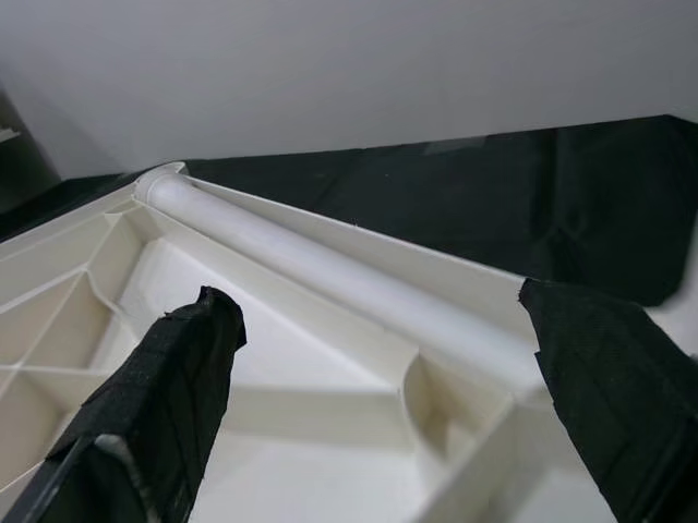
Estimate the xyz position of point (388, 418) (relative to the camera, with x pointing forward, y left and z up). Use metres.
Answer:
(0.170, -0.012, -0.060)

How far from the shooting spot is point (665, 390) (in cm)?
6.2

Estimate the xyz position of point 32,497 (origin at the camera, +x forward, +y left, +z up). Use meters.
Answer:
(0.053, 0.039, -0.028)

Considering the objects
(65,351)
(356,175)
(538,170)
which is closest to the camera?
(65,351)

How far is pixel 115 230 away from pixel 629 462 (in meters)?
0.357

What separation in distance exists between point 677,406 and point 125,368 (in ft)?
0.260

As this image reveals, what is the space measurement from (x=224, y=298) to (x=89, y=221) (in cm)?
31.6

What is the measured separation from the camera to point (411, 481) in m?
0.154

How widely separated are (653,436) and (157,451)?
0.231ft

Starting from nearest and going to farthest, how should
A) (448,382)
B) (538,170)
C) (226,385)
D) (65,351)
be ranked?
(226,385)
(448,382)
(65,351)
(538,170)

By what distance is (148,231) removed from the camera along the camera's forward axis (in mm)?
356

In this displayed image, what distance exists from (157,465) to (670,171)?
358mm

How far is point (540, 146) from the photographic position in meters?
0.401

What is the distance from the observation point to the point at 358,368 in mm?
208

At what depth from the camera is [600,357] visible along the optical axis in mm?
75

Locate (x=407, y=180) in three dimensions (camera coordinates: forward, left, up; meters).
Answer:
(0.425, -0.047, 0.078)

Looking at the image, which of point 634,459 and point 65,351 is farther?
point 65,351

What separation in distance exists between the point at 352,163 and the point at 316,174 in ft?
0.152

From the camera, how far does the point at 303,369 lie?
21.5 centimetres

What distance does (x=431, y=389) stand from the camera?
18.0cm

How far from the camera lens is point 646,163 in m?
0.326

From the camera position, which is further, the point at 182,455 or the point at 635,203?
the point at 635,203
